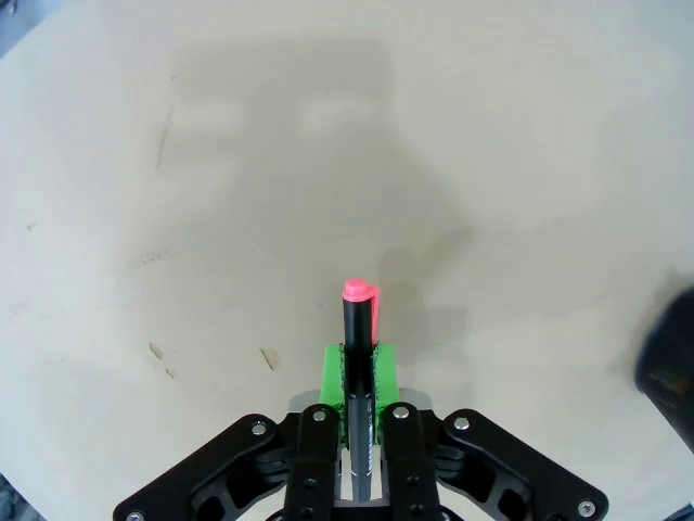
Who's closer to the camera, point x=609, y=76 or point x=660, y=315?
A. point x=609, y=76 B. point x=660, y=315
A
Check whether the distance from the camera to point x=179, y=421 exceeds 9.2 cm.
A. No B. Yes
B
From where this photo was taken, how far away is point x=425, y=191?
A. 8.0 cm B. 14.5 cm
B
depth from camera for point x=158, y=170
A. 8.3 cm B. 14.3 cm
B
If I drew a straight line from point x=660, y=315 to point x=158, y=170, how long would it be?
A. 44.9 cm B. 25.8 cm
B
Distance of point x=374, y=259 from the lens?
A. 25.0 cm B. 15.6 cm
B
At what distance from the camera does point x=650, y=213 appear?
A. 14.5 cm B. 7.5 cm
A
